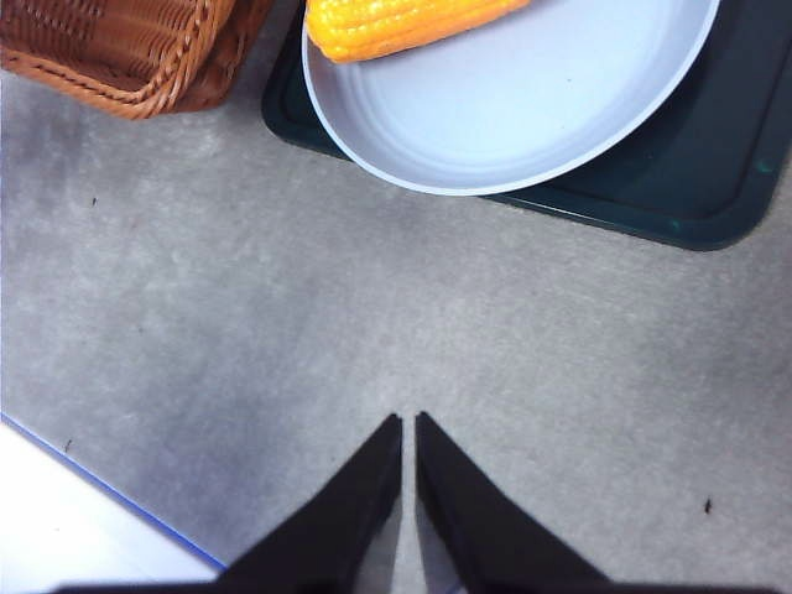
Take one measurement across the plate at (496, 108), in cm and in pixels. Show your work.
Real span ≈ 16.4 cm
Edge pixels: (321, 121), (683, 74)
Span in the image = √((683 − 321)² + (121 − 74)²) = 365 px
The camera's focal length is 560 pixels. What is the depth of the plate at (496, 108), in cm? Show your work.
Distance from the camera = focal length × real span ÷ span in the image = 560 × 16.4 ÷ 365 = 25.2 cm
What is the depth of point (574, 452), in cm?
24.0
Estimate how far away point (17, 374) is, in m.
0.37
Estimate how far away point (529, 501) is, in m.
0.24
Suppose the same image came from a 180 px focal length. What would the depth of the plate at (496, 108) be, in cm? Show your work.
Distance from the camera = focal length × real span ÷ span in the image = 180 × 16.4 ÷ 365 = 8.1 cm
